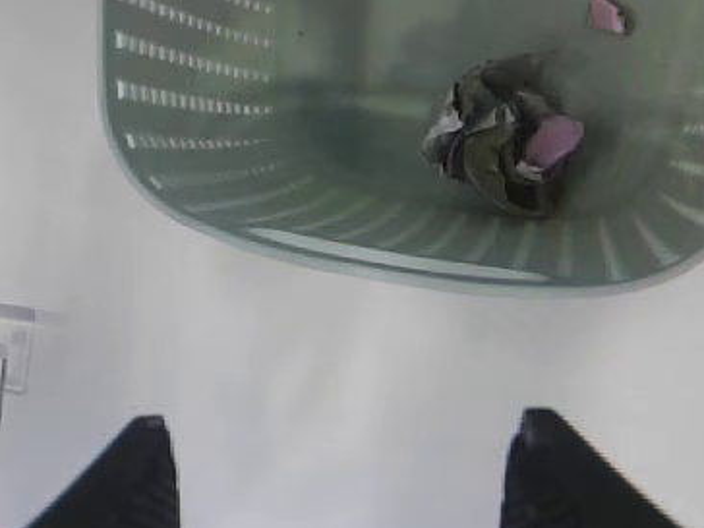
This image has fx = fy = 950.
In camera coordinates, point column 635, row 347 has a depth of 28.1cm.
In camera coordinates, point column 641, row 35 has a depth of 27.5cm.
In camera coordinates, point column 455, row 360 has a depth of 29.4cm.
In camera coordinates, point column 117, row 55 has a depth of 22.2cm.
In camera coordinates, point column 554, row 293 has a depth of 19.6cm.
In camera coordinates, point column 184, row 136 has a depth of 24.8cm.
